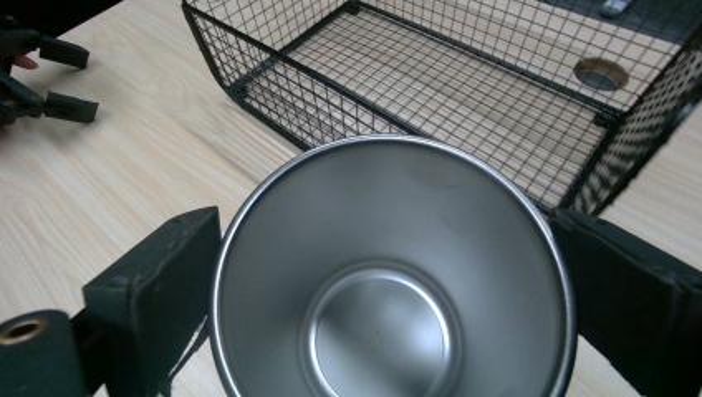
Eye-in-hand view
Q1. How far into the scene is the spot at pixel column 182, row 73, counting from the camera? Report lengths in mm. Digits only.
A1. 395

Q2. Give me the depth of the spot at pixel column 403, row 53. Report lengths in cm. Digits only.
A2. 38

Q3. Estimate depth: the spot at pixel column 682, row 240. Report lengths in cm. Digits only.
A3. 26

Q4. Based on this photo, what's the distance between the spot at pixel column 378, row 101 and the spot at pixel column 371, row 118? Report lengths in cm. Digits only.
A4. 2

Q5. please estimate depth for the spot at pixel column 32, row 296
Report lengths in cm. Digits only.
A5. 27

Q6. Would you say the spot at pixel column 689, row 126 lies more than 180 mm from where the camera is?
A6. Yes.

